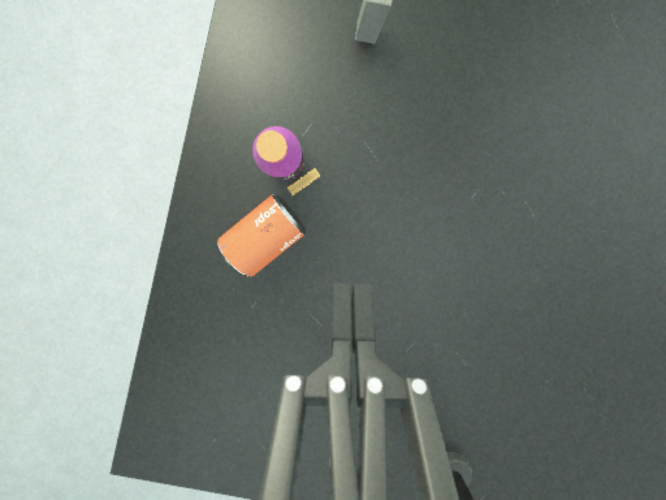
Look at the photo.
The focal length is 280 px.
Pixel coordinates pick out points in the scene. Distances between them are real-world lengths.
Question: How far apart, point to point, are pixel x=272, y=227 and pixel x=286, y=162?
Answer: 9.9 cm

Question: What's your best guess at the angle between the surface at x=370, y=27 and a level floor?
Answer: 90 degrees

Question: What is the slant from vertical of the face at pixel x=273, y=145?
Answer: 90 degrees

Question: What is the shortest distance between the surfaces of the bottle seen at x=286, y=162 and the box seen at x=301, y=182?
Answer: 0.6 cm

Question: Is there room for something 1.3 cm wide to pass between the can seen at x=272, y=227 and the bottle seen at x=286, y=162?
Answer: yes

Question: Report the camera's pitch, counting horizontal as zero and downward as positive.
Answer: 77 degrees

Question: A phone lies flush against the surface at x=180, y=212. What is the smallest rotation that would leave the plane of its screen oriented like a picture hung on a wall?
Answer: 90 degrees

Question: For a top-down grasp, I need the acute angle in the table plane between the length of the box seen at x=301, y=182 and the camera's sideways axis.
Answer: 34 degrees

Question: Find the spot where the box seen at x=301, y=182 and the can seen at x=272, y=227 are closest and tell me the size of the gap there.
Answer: 1.5 cm

